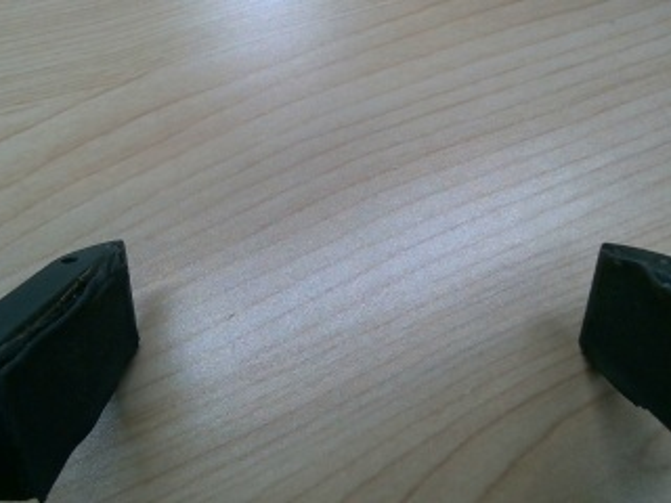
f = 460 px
camera range to the spot at pixel x=651, y=204: 11.4 cm
camera range to the spot at pixel x=372, y=38: 13.3 cm
camera range to the spot at pixel x=112, y=143: 11.4 cm
camera range to the spot at pixel x=126, y=198: 10.8 cm
camera range to the spot at pixel x=636, y=38: 13.7 cm
